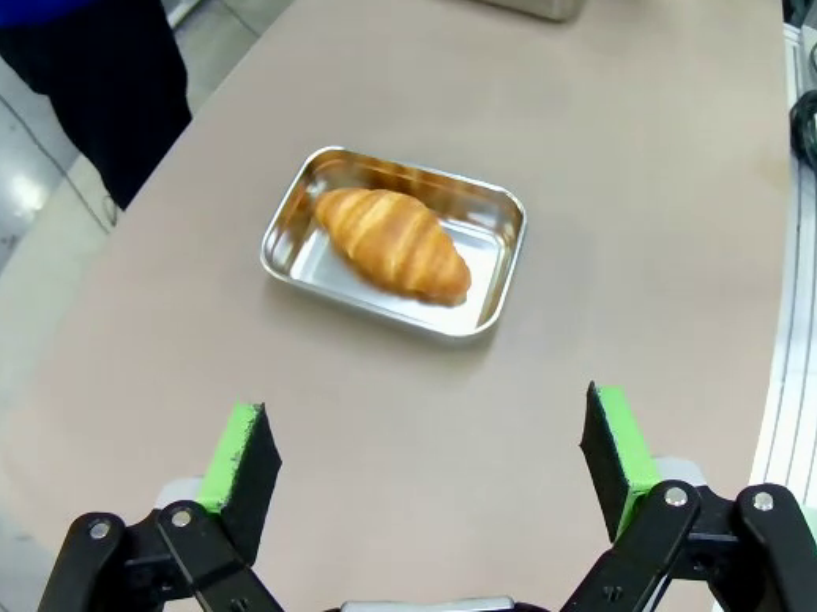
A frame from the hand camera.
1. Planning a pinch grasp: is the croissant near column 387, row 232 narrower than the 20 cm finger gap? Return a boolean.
true
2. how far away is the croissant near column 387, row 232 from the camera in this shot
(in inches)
about 17.1 in
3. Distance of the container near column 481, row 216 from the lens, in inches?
about 18.5 in
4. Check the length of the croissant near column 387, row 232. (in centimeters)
about 13.0 cm
